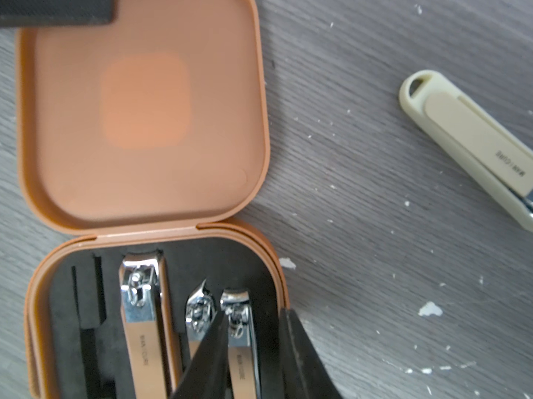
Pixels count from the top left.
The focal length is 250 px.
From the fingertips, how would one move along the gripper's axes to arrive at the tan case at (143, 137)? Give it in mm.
left by 54; up by 55; forward by 42

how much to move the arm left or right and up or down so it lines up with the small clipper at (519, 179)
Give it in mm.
right by 105; up by 42

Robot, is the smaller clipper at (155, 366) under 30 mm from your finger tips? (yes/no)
No.

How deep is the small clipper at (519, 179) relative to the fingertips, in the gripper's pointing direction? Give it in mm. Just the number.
30

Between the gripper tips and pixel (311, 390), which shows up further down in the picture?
Pixel (311, 390).

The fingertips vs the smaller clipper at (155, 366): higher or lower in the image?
Higher.

